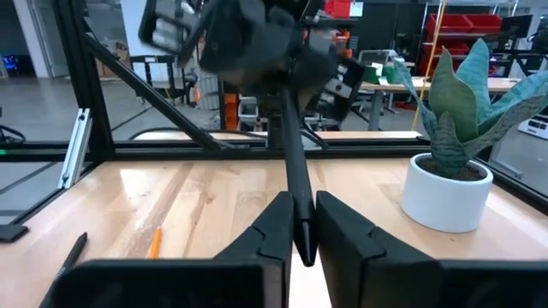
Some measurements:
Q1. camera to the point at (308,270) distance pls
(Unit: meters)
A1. Looks like 0.289 m.

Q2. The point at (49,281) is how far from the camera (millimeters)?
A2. 277 mm from the camera.

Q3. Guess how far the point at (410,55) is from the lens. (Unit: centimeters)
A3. Roughly 416.8 cm from the viewpoint.

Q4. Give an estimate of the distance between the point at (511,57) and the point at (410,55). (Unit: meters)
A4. Around 1.212 m.

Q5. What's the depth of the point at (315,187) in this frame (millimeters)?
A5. 460 mm or so.

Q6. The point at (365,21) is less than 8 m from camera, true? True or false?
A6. true

